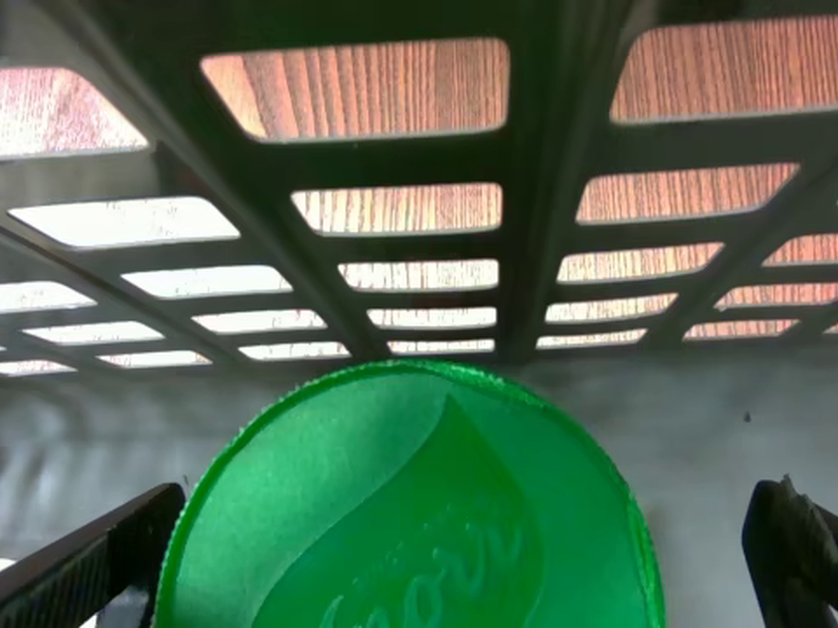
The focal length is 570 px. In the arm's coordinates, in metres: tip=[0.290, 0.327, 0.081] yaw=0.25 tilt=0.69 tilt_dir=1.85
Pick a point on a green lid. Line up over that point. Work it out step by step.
Green lid: at (412, 505)
Going straight down, the gripper lands at: (464, 515)
Error right in the picture ≈ -0.006 m
Error up in the picture ≈ 0.004 m
Picture right, in the arm's axes = (cos(yaw), sin(yaw)) = (cos(0.25), sin(0.25)) = (0.969, 0.247)
Picture up, in the arm's axes = (-sin(yaw), cos(yaw)) = (-0.247, 0.969)
Move = error right · picture right + error up · picture up = -0.006 · (0.969, 0.247) + 0.004 · (-0.247, 0.969) = (-0.007, 0.002) m
Goal = tip + move = (0.290, 0.327) + (-0.007, 0.002) = (0.283, 0.329) m
Length of the move = √((-0.007)² + 0.002²) = 0.007 m
Lined up before moving (within 0.02 m)? 0.007 < 0.02, so yes
